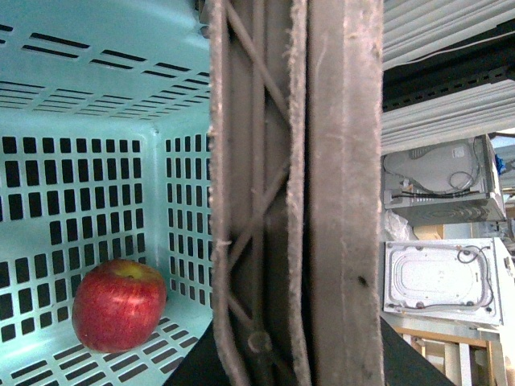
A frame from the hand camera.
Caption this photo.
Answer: A red apple sits in a pale teal slotted crate beside a dark gripper part.
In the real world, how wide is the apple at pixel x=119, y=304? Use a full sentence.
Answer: The apple at pixel x=119, y=304 has a width of 7.2 centimeters.
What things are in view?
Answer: A red apple, a pale teal slotted crate, a dark gripper part, pale boxes and cables are in view.
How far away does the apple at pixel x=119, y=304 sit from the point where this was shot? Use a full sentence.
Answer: The camera depth at the apple at pixel x=119, y=304 is 25.5 centimeters.
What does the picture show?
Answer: It shows a close view past a gripper into a slotted plastic crate holding a red apple, with equipment and cables off to the right.
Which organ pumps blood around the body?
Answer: The heart
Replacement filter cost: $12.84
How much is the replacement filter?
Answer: $12.84
